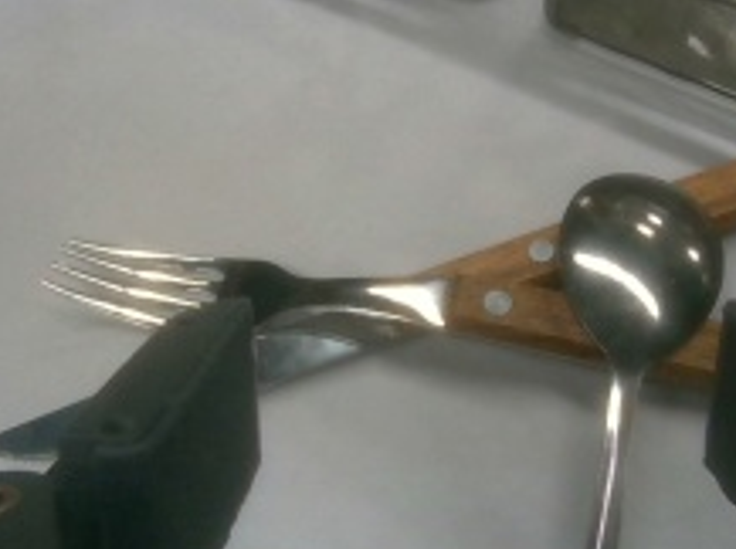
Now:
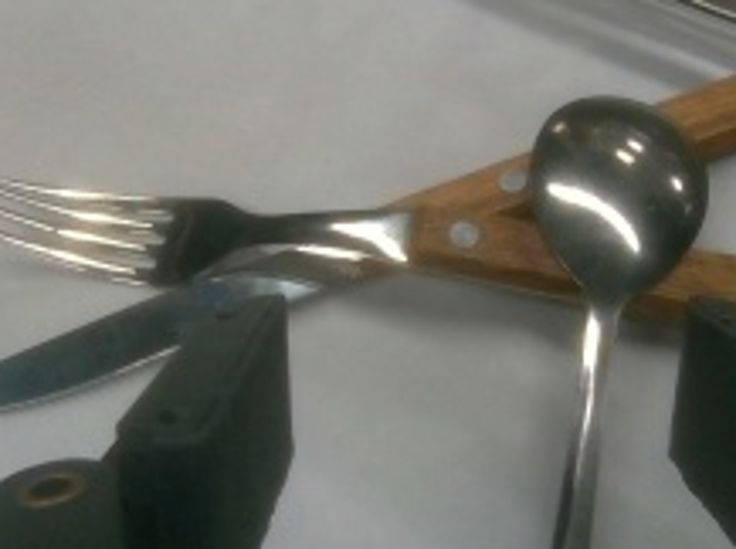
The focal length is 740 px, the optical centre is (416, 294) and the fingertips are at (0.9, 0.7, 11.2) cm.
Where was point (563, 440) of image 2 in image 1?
[588, 494]
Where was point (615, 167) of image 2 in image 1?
[637, 240]
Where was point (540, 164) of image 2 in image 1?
[568, 235]
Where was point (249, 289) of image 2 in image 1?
[295, 346]
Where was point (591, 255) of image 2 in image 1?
[615, 323]
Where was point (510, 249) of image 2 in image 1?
[539, 316]
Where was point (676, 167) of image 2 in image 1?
[693, 240]
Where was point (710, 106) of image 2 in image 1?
[726, 184]
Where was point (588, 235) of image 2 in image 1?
[612, 304]
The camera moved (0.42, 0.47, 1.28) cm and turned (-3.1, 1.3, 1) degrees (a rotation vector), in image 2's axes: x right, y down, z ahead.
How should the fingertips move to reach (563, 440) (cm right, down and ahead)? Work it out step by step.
Same point in image 1: (588, 494)
Lens distortion: small
With the camera's turn undone = (588, 494) rotated by (3.1, -1.3, -1) degrees = (571, 448)
Parallax in x = 571 - 563 = 8 px, too small to triangulate
Depth by eye ≈ 14.7 cm
Right of the camera = (x - centre x) × depth / focal length = (563 - 416) × 14.7 / 740 = 2.9 cm
Down from the camera = (y - centre y) × depth / focal length = (440 - 294) × 14.7 / 740 = 2.9 cm
From the fingertips = (right, down, depth) - fingertips = (2.9, 2.9, 14.7) - (0.9, 0.7, 11.2) = (2.0, 2.2, 3.5) cm
If I closed now, would that point be between the fingertips? no
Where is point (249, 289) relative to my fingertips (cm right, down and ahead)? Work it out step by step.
Same point in image 1: (295, 346)
Lens distortion: small
With the camera's turn undone = (295, 346) rotated by (3.1, -1.3, -1) degrees = (279, 308)
Parallax in x = 279 - 249 = 30 px
Pixels from centre = 279 - 416 = -137 px
Depth = (focal length × move right - pixels from centre × move ahead) / parallax = (740 × 0.42 - (-137) × 1.28) / 30 = (310.8 - (-175.36)) / 30 = 486.16 / 30 = 16.2 cm
Right of the camera = (x - centre x) × depth / focal length = (249 - 416) × 16.2 / 740 = -3.7 cm
Down from the camera = (y - centre y) × depth / focal length = (289 - 294) × 16.2 / 740 = -0.1 cm
From the fingertips = (right, down, depth) - fingertips = (-3.7, -0.1, 16.2) - (0.9, 0.7, 11.2) = (-4.6, -0.8, 5.0) cm
If I closed now, would that point be between the fingertips? no
